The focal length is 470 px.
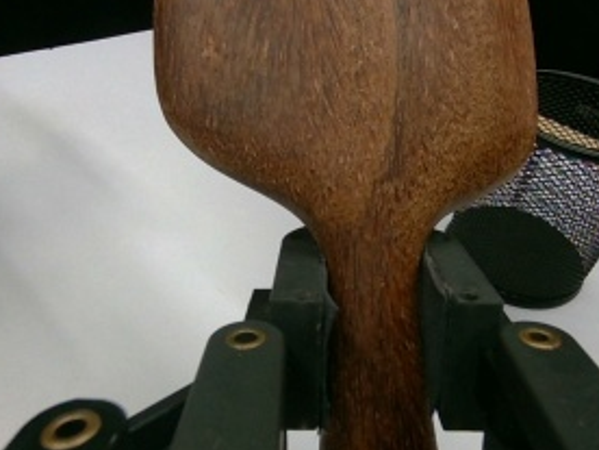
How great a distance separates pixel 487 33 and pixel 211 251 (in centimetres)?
20.9

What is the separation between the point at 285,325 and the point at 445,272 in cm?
2.8

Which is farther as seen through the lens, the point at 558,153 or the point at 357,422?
the point at 558,153

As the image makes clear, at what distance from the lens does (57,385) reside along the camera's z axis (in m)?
0.20

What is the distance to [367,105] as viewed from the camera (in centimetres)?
7.9

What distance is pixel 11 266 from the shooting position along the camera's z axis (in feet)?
0.82

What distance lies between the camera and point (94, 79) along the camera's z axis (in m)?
0.41

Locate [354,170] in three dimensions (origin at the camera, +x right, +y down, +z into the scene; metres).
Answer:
(0.009, -0.009, 0.079)

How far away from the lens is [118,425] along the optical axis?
5.7 cm

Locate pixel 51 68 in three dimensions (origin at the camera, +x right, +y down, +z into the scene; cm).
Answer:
(-21.4, -13.5, 42.2)

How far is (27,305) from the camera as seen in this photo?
0.23 metres

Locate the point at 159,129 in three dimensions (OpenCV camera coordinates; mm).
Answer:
(-104, -71, 360)

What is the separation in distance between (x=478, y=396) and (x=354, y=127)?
0.05 meters

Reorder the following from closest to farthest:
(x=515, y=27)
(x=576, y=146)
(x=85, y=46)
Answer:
(x=515, y=27) → (x=576, y=146) → (x=85, y=46)

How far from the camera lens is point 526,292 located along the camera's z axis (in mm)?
241

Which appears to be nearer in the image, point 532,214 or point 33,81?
point 532,214

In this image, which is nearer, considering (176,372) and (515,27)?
(515,27)

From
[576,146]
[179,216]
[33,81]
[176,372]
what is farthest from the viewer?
[33,81]

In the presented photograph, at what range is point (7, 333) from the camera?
0.720 ft

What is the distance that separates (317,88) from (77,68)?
41.5 centimetres

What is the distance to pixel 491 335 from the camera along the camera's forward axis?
0.07 metres

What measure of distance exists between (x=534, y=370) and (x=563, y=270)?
19.9cm

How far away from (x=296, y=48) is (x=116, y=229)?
0.742 ft
